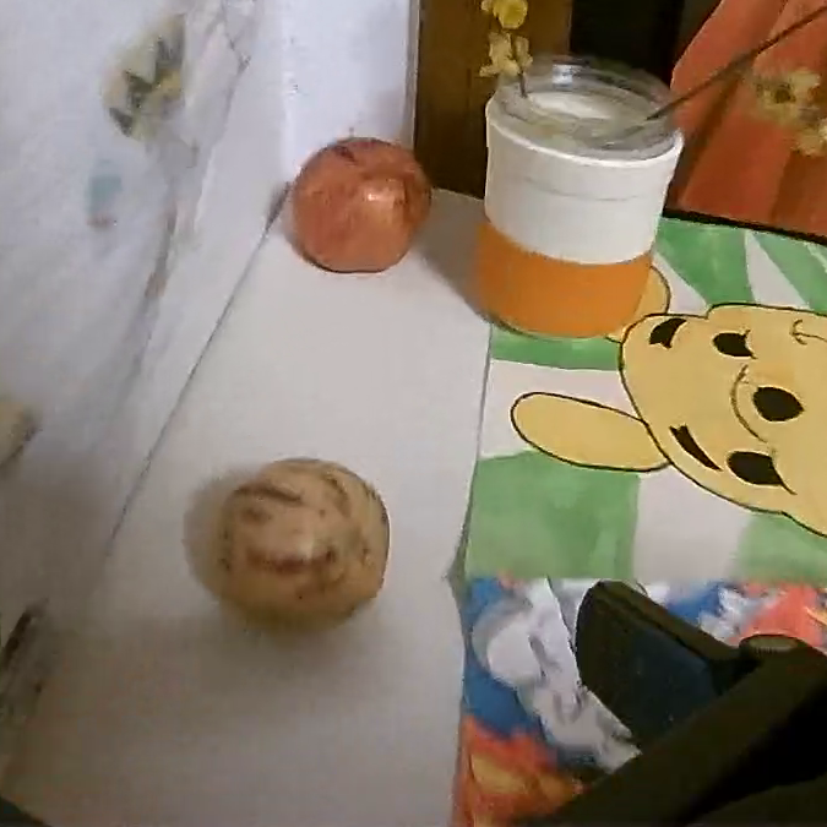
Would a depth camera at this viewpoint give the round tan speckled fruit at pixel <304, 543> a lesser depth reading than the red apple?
Yes.
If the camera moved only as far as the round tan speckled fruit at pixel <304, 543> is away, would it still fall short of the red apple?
Yes.
